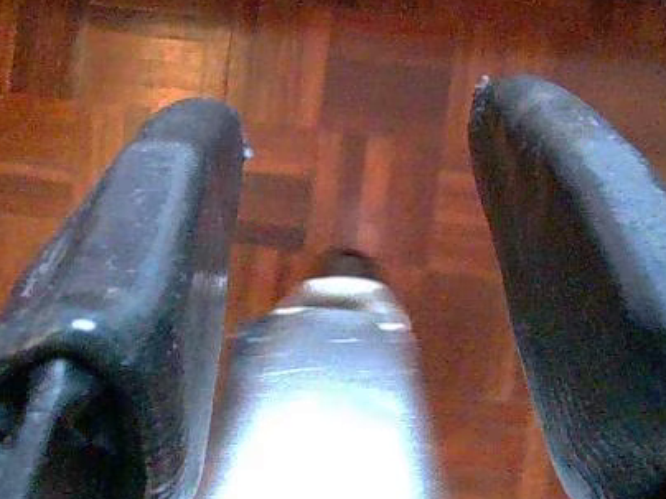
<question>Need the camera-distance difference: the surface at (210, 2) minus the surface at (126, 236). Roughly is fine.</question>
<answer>0.61 meters</answer>
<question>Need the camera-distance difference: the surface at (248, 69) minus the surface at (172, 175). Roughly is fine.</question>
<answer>0.61 meters</answer>
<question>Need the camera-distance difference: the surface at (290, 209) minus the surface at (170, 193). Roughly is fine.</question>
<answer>0.63 meters</answer>
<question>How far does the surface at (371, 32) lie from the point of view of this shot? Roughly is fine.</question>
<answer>0.67 meters</answer>
